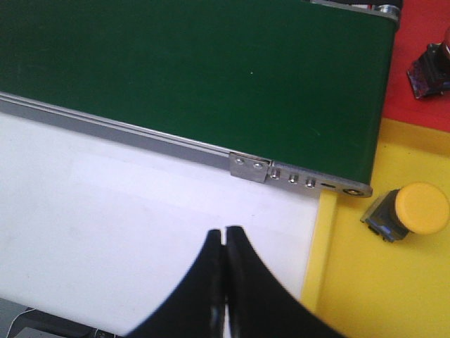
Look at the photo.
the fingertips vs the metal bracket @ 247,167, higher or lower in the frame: Lower.
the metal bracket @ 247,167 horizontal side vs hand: Right.
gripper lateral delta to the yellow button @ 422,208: 6 in to the right.
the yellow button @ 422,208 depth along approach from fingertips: 5 in.
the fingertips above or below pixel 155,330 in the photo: Above.
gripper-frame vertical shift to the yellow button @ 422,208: 2 in down.
